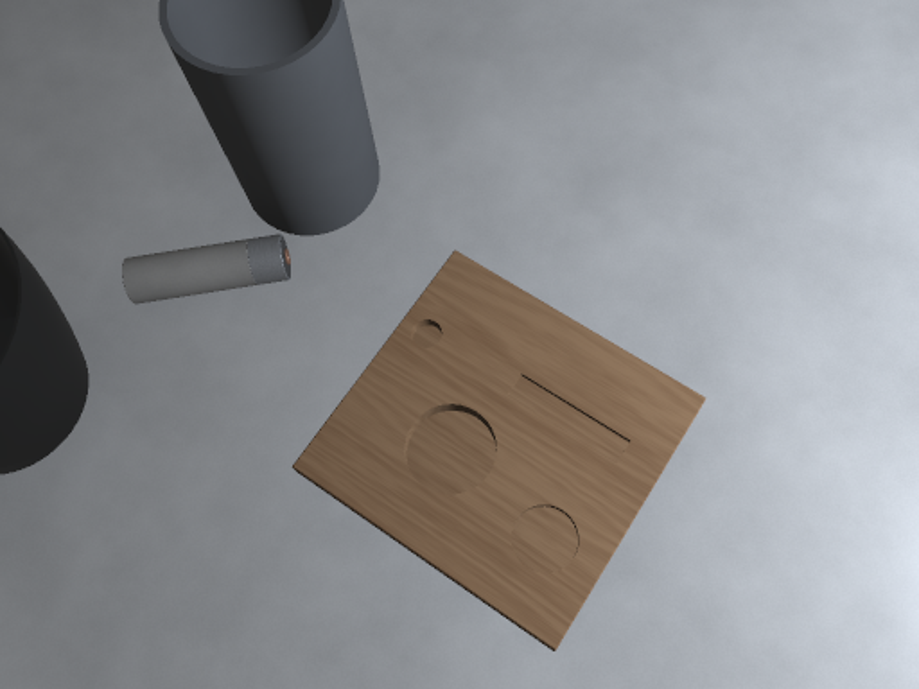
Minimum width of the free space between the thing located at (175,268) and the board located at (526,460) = 55 mm
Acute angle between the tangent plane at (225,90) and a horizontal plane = 90 deg
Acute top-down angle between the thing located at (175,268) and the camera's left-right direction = 9 deg
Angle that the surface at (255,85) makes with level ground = 90 deg
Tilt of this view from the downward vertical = 21 deg
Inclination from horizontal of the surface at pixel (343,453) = 0 deg
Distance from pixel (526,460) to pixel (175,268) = 173 mm
